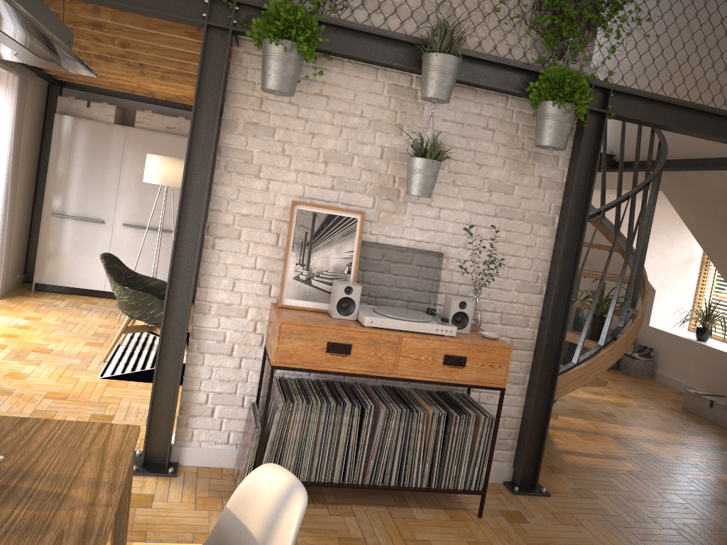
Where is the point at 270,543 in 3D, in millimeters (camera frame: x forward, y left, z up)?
(1658, 244, -786)

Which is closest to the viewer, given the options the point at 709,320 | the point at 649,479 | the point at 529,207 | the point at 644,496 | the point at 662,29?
the point at 529,207

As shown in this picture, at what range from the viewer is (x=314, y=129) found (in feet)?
11.3

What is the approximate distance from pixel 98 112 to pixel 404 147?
4828 mm

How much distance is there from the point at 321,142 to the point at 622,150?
10.5ft

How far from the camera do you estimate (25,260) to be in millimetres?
7409

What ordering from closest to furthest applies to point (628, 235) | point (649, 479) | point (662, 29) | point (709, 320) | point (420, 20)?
point (420, 20) → point (649, 479) → point (662, 29) → point (628, 235) → point (709, 320)

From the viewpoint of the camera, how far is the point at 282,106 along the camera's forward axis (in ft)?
11.2

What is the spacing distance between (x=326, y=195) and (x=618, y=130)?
388cm

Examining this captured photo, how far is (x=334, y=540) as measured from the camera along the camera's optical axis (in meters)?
2.96

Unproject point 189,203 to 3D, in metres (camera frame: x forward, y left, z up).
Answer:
(3.31, 0.91, 0.22)

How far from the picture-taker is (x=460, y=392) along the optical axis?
3819mm

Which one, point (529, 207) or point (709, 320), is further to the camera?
point (709, 320)

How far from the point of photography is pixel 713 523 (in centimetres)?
386

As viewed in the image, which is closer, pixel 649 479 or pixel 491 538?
pixel 491 538

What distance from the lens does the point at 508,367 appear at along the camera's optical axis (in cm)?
337

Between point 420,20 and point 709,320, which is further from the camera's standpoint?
point 709,320

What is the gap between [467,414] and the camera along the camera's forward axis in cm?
336

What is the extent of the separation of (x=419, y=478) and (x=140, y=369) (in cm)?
265

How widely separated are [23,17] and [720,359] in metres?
7.59

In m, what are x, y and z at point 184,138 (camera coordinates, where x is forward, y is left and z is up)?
(7.26, 2.07, 1.24)

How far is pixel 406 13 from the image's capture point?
350 cm

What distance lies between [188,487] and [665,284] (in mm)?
6919
